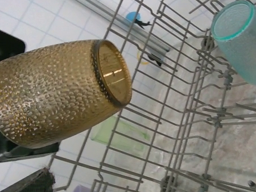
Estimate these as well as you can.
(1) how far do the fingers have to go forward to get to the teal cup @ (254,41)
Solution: approx. 190 mm
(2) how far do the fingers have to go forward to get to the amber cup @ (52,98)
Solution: approx. 50 mm
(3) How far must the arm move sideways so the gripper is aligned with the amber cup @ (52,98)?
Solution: left 66 mm
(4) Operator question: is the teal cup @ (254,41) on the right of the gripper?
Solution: yes
